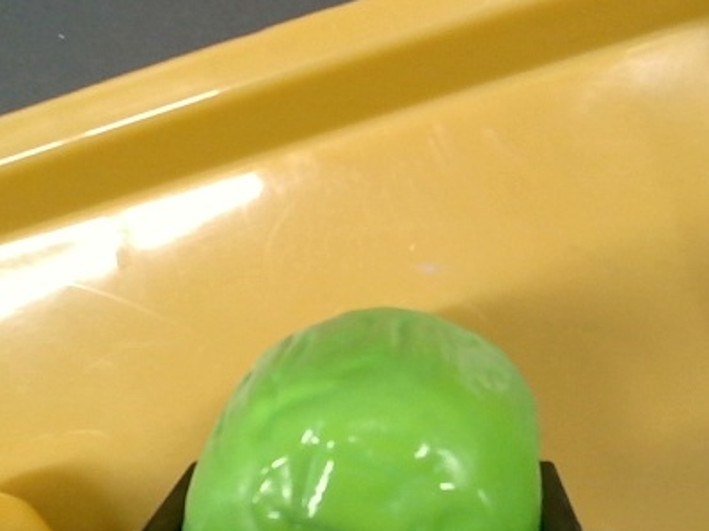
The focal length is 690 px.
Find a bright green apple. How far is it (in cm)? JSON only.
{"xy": [359, 498], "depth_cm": 10.4}
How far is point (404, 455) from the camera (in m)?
0.106
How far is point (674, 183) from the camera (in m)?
0.196
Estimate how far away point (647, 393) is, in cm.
19.6
